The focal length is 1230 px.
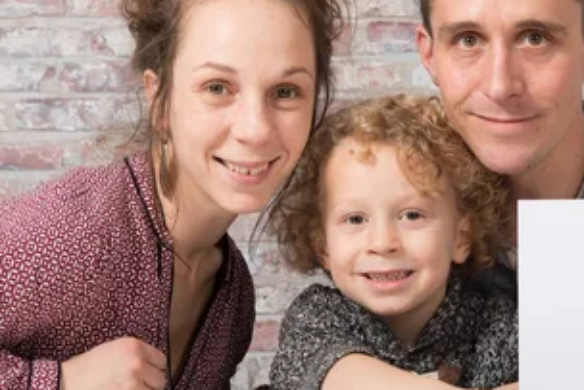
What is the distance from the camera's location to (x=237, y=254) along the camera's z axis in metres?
2.04

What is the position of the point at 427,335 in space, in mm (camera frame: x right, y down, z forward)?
(194, 201, 1759)

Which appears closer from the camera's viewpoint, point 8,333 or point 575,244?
point 575,244

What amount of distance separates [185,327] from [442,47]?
0.60 m

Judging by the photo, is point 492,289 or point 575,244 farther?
point 492,289

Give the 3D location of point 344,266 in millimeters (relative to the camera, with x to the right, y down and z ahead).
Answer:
(73, 98, 1701)

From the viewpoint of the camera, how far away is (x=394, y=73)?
118 inches

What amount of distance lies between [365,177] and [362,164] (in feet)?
0.06

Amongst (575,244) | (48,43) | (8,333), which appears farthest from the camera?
(48,43)

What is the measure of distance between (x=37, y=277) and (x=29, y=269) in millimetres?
14

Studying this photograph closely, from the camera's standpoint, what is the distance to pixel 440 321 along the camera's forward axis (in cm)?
176

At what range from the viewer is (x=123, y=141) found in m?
2.03

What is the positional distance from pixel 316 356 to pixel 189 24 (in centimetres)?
50

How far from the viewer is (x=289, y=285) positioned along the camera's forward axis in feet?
10.2

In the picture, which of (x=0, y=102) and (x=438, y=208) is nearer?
(x=438, y=208)

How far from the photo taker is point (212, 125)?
5.53 ft

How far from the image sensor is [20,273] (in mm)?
1614

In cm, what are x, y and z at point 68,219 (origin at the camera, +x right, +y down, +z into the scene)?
(-30, 3, 169)

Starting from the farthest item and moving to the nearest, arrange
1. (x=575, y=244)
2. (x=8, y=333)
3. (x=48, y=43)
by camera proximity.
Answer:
(x=48, y=43)
(x=8, y=333)
(x=575, y=244)

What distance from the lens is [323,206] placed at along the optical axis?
1.74 meters

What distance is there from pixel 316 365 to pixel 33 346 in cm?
39

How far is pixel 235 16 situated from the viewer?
169 centimetres

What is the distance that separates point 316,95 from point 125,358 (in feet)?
1.50
